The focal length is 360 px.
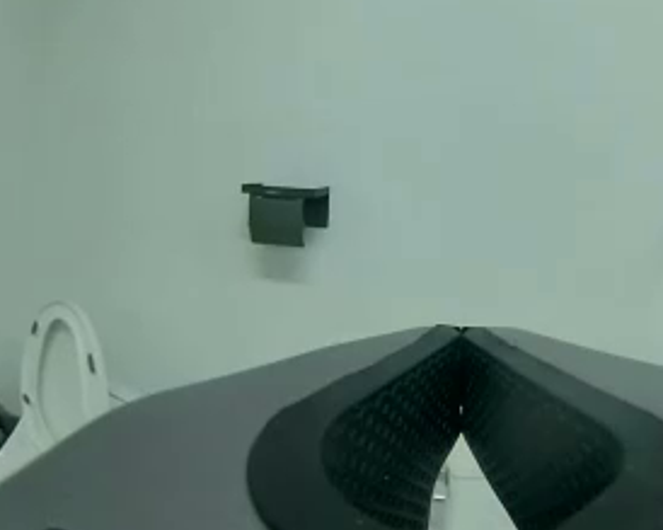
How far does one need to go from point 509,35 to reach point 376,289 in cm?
75.7

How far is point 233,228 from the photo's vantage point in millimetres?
1065

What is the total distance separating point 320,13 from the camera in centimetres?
86.4

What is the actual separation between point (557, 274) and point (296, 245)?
25.70 inches

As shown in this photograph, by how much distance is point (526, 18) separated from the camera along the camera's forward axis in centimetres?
69.2

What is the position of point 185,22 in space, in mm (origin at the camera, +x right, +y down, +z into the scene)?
(-510, -697, 1005)

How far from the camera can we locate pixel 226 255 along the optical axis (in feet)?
3.57

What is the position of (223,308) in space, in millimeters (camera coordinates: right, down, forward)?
(-305, 128, 1126)

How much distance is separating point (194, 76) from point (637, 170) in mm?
1294

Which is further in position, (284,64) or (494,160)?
(284,64)

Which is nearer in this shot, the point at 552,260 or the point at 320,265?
the point at 552,260

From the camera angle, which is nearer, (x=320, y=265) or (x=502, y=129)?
(x=502, y=129)

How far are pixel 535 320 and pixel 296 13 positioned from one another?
1.07 metres

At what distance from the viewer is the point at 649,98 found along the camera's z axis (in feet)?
2.09

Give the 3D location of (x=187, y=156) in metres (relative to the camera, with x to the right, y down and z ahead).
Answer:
(-0.431, -0.292, 1.073)

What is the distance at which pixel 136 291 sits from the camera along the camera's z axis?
1223 millimetres

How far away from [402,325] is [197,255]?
1.999ft

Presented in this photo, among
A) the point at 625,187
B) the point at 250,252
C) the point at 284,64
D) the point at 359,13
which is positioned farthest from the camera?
the point at 250,252

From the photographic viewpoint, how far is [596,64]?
66.3 centimetres

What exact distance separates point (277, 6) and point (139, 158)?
0.63 metres

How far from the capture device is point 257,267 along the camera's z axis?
1065mm

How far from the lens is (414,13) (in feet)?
2.57

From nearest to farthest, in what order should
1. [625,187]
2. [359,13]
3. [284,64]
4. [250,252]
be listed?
[625,187], [359,13], [284,64], [250,252]
